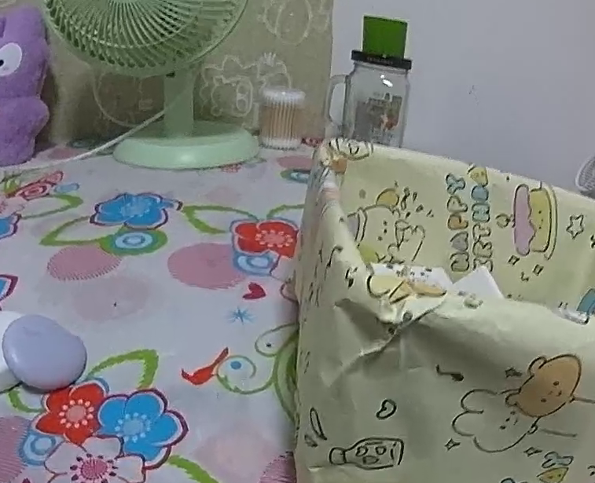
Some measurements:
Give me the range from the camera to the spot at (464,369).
Somewhere near 4.7 in.
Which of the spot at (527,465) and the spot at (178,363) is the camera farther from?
The spot at (178,363) is deeper.
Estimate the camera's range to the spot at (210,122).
24.8 in, roughly.
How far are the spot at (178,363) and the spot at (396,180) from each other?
Around 5.8 in, point to point.
